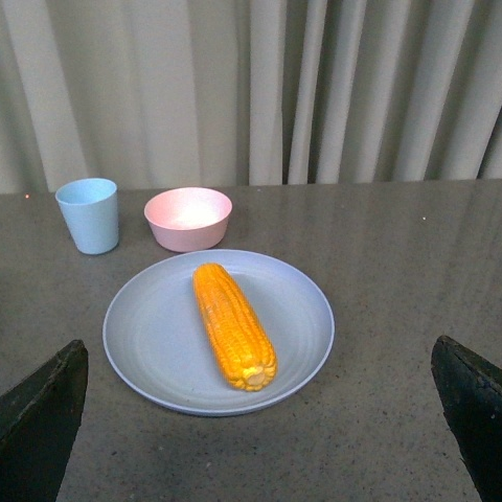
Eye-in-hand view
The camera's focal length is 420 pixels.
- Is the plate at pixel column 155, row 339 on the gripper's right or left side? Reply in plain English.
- Going by the photo, left.
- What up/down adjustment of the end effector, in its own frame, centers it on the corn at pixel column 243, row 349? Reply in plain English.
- The corn at pixel column 243, row 349 is 6.8 in down.
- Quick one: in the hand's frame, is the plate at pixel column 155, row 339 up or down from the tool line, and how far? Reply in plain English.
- It's 8.3 in down.
